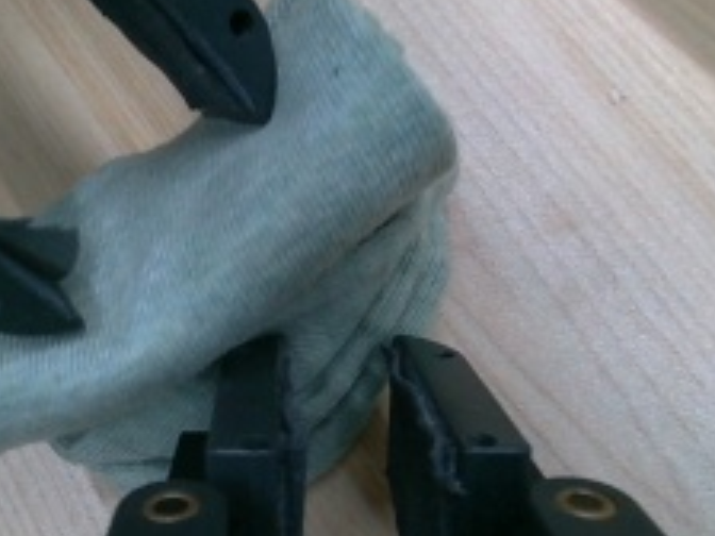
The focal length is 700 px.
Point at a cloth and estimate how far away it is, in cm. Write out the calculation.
Position in the image: (263, 231)
Opposite edges: (30, 442), (442, 113)
Apparent span = sqrt((442 - 30)^2 + (442 - 113)^2) = 527 px
Real span ≈ 6.3 cm
Depth = focal length * real span / apparent span = 700 * 6.3 / 527 = 8.4 cm
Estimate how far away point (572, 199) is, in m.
0.12
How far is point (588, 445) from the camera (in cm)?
10.9
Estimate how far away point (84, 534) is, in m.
0.12
